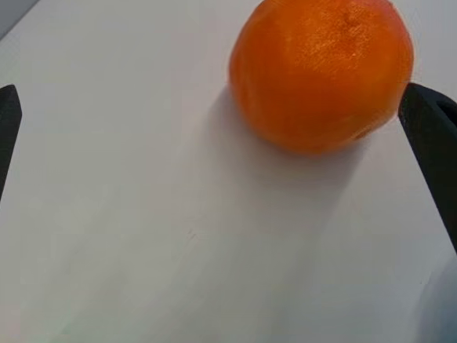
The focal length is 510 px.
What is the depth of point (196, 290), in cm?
22.3
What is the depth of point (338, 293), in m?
0.223
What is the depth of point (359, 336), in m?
0.216
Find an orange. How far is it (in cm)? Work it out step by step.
Pixel: (320, 62)
Endpoints: (239, 113), (400, 16)
Size in the image = sqrt((400 - 239)^2 + (113 - 16)^2) = 188 px
Actual size: about 7.6 cm
Distance from the camera = focal length * actual size / size in the image = 510 * 7.6 / 188 = 20.6 cm
